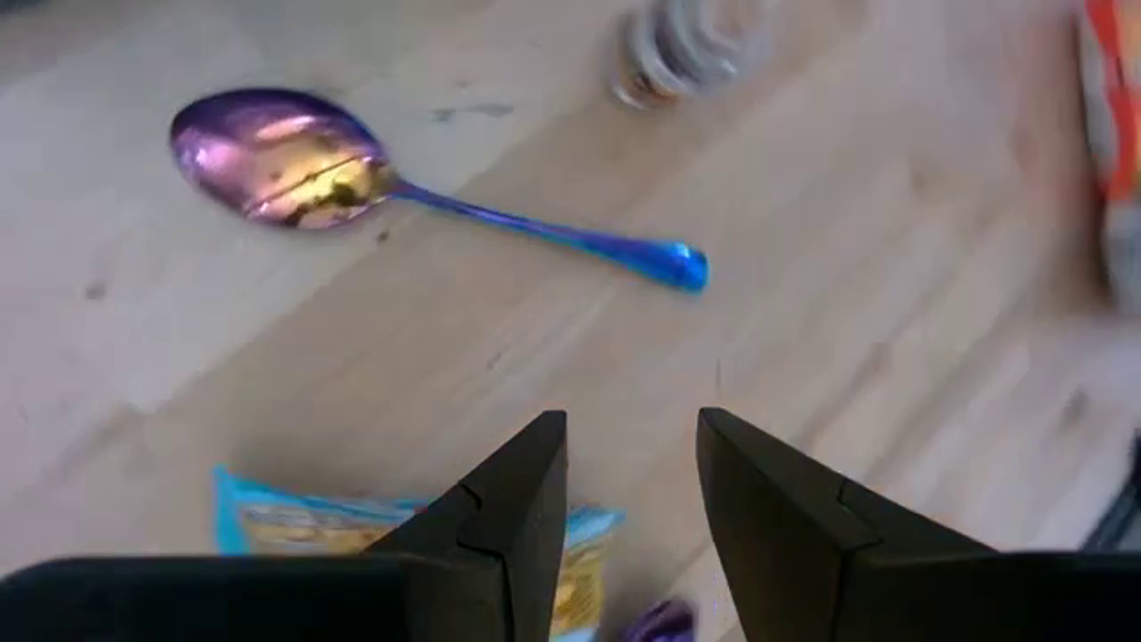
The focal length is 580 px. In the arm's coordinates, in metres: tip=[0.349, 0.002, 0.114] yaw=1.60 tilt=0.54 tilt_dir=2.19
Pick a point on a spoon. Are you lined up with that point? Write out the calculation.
Spoon: at (271, 148)
Going straight down, the gripper lands at: (462, 362)
Offset right in the picture ≈ -0.062 m
Offset up in the picture ≈ 0.073 m
Picture right, in the arm's axes = (cos(yaw), sin(yaw)) = (cos(1.60), sin(1.60)) = (-0.029, 1.000)
Picture up, in the arm's axes = (-sin(yaw), cos(yaw)) = (-1.000, -0.029)
Move = offset right × picture right + offset up × picture up = -0.062 × (-0.029, 1.000) + 0.073 × (-1.000, -0.029) = (-0.071, -0.064) m
New position = tip + move = (0.349, 0.002) + (-0.071, -0.064) = (0.278, -0.062) m
Length of the move = √((-0.071)² + (-0.064)²) = 0.096 m
Lined up (within 0.02 m)? 0.096 ≥ 0.02, so no
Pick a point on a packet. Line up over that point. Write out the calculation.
Packet: at (275, 523)
Going straight down, the gripper lands at: (462, 362)
Offset right in the picture ≈ -0.063 m
Offset up in the picture ≈ -0.040 m
Picture right, in the arm's axes = (cos(yaw), sin(yaw)) = (cos(1.60), sin(1.60)) = (-0.029, 1.000)
Picture up, in the arm's axes = (-sin(yaw), cos(yaw)) = (-1.000, -0.029)
Move = offset right × picture right + offset up × picture up = -0.063 × (-0.029, 1.000) + (-0.040) × (-1.000, -0.029) = (0.042, -0.062) m
New position = tip + move = (0.349, 0.002) + (0.042, -0.062) = (0.391, -0.060) m
Length of the move = √(0.042² + (-0.062)²) = 0.075 m
Lined up already (within 0.02 m)? 0.075 ≥ 0.02, so no
